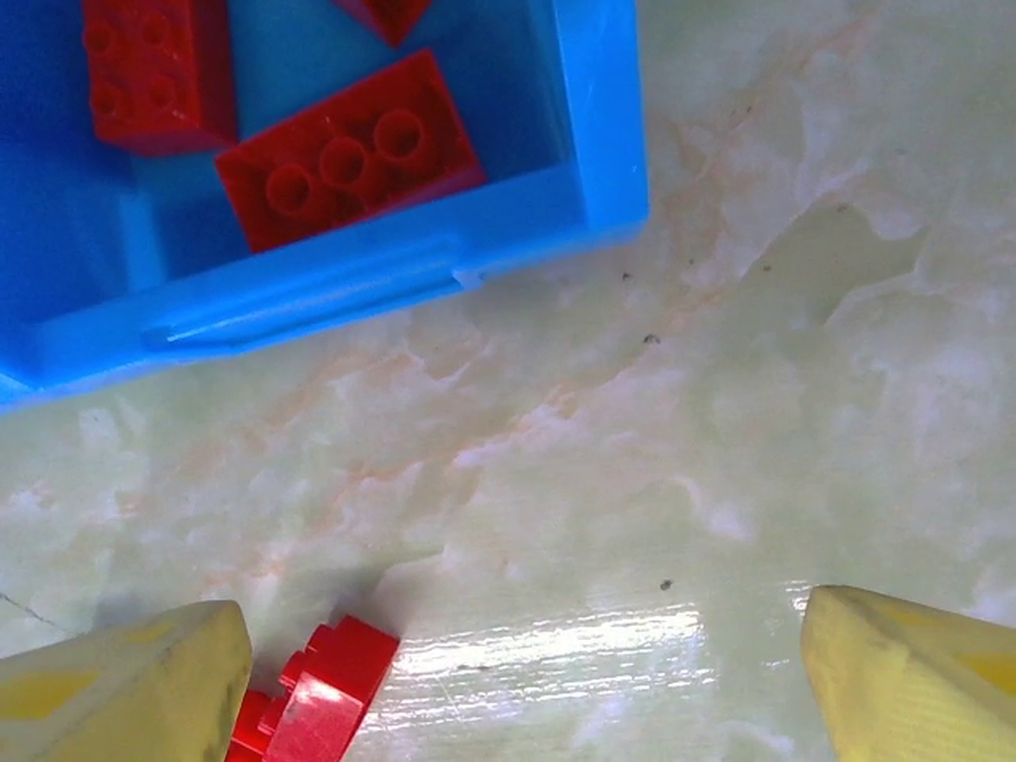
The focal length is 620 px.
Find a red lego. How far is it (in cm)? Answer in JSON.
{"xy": [386, 146], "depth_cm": 15.7}
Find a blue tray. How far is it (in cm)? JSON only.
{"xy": [129, 270], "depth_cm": 17.7}
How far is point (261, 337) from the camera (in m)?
0.16
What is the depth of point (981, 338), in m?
0.17
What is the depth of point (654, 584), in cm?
18.1
